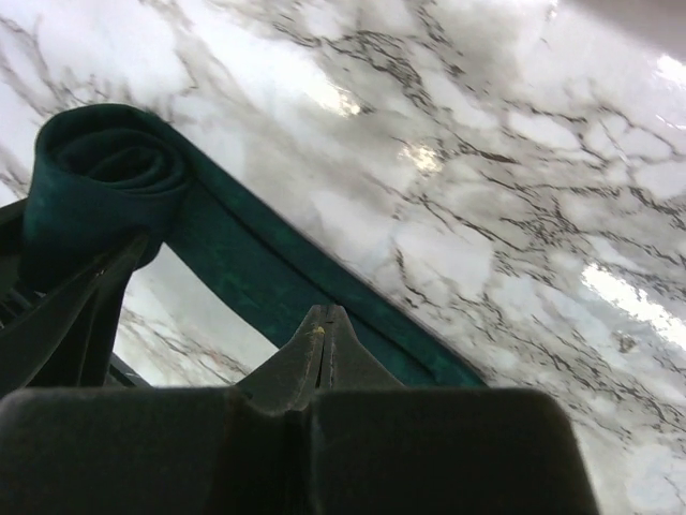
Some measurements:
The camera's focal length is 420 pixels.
Check which of point (174, 135) and point (45, 142) is farther from the camera. Format: JSON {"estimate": "point (174, 135)"}
Check which of point (524, 288) and point (273, 215) is farther from the camera. Format: JSON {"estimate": "point (273, 215)"}
Check which of point (38, 34) and point (634, 439) is farther from the camera. Format: JSON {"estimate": "point (38, 34)"}
Let me know the depth of point (58, 358). I need it in m. Format: JSON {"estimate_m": 0.165}
How far apart are point (58, 358) and point (38, 34) in real space, point to point? I need it in m. Format: JSON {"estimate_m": 0.174}
